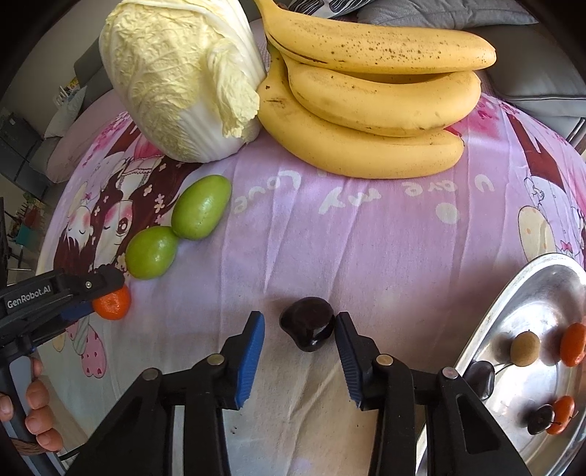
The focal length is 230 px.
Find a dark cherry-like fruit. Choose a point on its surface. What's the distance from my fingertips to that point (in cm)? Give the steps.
Where the fingertips would meet: pixel (298, 319), depth ≈ 12.9 cm
Dark cherry-like fruit: pixel (308, 323), depth ≈ 11.5 cm
Forward = object depth - fingertip depth = 11.5 - 12.9 = -1.4 cm
Right of the fingertips ≈ 0.5 cm
Down from the fingertips ≈ -0.2 cm
Distance = √(forward² + right² + down²) = √((-1.4)² + 0.5² + (-0.2)²) = 1.5 cm
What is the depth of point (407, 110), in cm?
10.5
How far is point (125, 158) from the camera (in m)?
0.231
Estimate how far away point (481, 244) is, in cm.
11.7
